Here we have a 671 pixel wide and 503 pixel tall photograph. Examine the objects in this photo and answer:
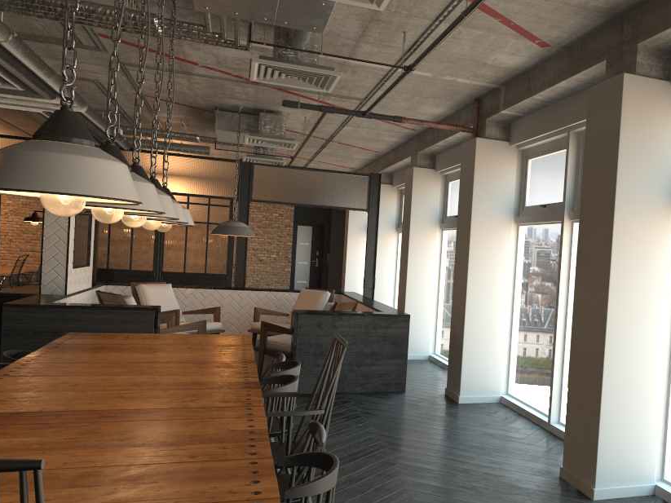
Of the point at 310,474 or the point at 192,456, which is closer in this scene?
the point at 192,456

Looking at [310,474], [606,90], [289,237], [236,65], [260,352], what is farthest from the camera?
[289,237]

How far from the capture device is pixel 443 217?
31.4ft

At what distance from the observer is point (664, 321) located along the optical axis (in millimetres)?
3978

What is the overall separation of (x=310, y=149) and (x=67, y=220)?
4755 millimetres

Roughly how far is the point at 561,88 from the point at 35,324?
4.95 m

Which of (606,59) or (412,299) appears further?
(412,299)

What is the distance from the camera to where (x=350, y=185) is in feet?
37.4

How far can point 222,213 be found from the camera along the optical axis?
12.2 metres

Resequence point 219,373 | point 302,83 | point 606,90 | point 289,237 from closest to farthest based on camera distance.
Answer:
point 219,373 < point 606,90 < point 302,83 < point 289,237

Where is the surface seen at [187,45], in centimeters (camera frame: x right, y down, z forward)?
(-117, -172, 633)

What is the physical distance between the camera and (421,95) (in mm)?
7077

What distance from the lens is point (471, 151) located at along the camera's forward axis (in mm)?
6808

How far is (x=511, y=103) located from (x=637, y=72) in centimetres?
213

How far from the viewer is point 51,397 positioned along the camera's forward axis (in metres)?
3.18

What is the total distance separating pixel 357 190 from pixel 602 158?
24.3 ft

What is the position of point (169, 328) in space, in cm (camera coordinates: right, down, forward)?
(-160, 79, 758)

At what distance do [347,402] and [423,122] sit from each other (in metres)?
2.83

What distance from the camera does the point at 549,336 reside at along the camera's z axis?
5922 mm

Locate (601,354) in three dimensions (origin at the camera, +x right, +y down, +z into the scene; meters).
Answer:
(1.62, 0.64, 3.96)

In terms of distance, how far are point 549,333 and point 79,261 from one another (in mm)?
5348

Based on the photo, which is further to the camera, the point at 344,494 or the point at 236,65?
the point at 236,65

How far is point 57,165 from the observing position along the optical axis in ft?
6.15
